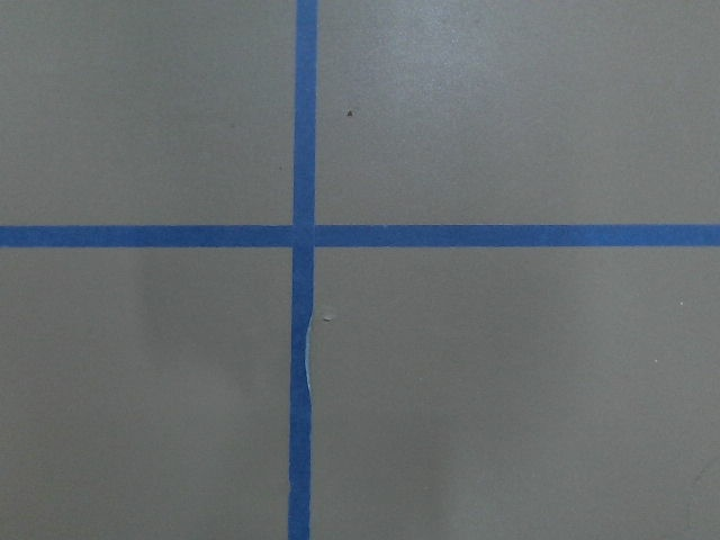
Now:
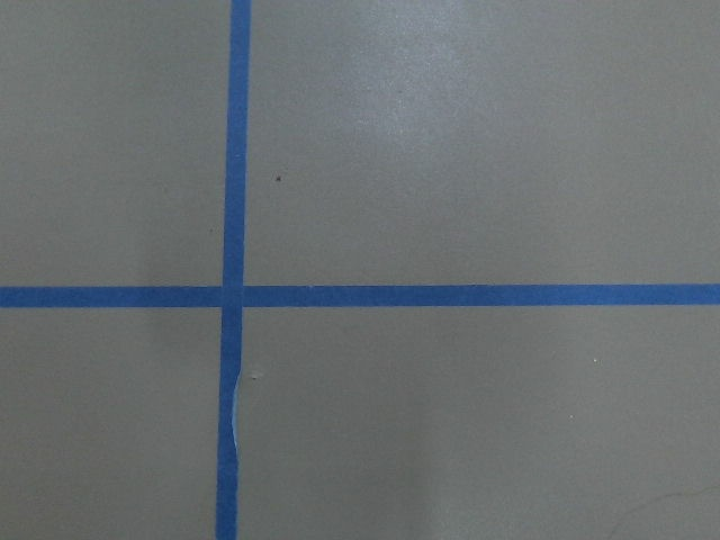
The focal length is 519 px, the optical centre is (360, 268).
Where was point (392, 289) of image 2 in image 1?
[469, 229]
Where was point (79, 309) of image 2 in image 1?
[145, 249]
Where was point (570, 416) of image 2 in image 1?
[655, 360]
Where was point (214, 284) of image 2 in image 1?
[285, 223]
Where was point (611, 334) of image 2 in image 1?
[698, 275]
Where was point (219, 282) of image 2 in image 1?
[290, 222]
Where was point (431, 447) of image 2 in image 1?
[510, 390]
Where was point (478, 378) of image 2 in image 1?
[559, 320]
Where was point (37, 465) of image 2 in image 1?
[106, 407]
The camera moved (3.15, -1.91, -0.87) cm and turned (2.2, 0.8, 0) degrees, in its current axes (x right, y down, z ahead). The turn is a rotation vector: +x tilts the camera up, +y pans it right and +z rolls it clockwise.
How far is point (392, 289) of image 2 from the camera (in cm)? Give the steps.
In image 1: (469, 229)
Lens distortion: small
With the camera's turn undone = (469, 229) rotated by (-2.2, -0.8, 0) degrees = (461, 249)
Disparity in x = 461 - 392 = 69 px
Pixels from centre = 461 - 360 = 101 px
Depth = (focal length × move right - pixels from centre × move ahead) / disparity = (519 × 3.15 - 101 × (-0.87)) / 69 = (1634.85 - (-87.87)) / 69 = 1722.72 / 69 = 25.0 cm
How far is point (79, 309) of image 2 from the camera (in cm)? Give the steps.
In image 1: (145, 249)
Lens distortion: small
With the camera's turn undone = (145, 249) rotated by (-2.2, -0.8, 0) degrees = (137, 269)
Disparity in x = 137 - 79 = 58 px
Pixels from centre = 137 - 360 = -223 px
Depth = (focal length × move right - pixels from centre × move ahead) / disparity = (519 × 3.15 - (-223) × (-0.87)) / 58 = (1634.85 - 194.01) / 58 = 1440.84 / 58 = 24.8 cm
